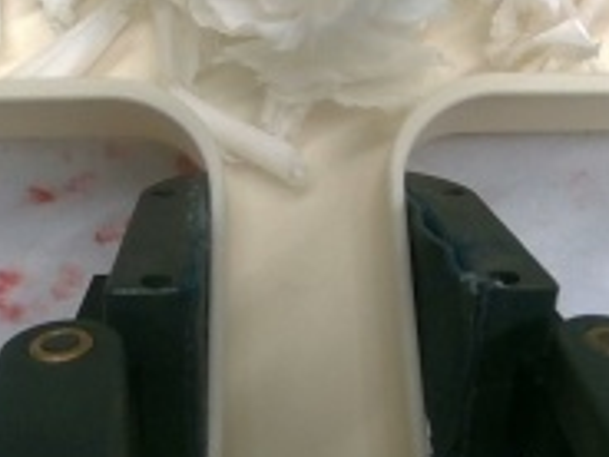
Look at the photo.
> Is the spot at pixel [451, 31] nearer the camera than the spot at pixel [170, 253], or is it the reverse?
the spot at pixel [170, 253]
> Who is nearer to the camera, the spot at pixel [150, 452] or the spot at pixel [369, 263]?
the spot at pixel [150, 452]
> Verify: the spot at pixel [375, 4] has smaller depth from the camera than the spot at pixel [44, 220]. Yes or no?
yes
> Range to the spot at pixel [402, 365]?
0.095 meters
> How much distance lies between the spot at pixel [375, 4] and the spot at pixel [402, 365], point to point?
0.046 meters
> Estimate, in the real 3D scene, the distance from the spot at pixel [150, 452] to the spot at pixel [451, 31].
0.070 meters
